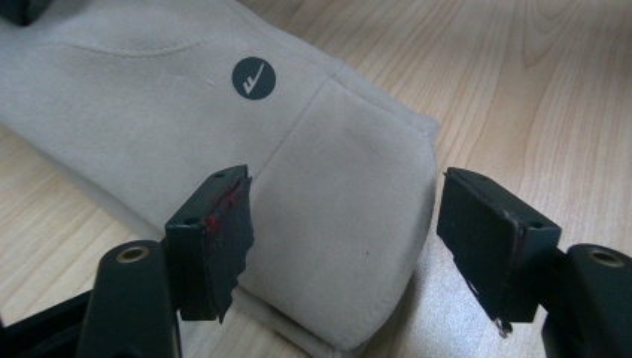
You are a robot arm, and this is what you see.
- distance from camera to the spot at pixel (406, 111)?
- Roughly 119 millimetres from the viewpoint.
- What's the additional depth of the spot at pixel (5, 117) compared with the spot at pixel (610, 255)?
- Roughly 32 millimetres farther from the camera.
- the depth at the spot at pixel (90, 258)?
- The depth is 114 millimetres.
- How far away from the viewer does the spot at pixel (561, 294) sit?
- Depth: 62 millimetres.
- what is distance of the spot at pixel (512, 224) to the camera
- Estimated at 67 millimetres.
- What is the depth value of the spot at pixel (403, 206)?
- 93 millimetres from the camera.
